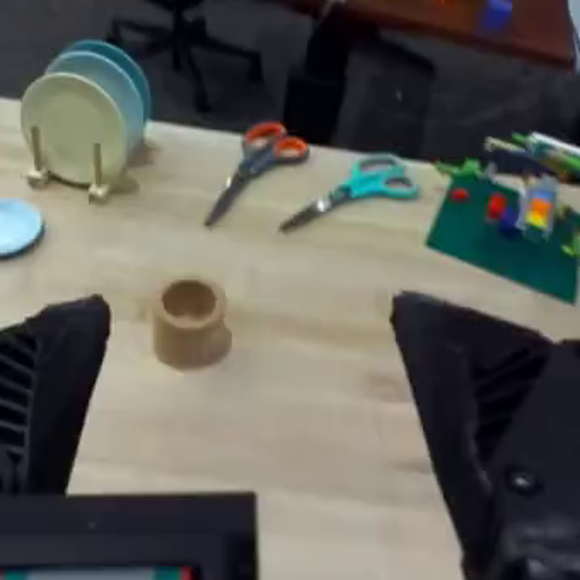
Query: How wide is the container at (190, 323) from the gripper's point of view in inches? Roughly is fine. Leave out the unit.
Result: 2
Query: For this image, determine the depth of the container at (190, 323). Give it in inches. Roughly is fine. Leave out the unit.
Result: 19
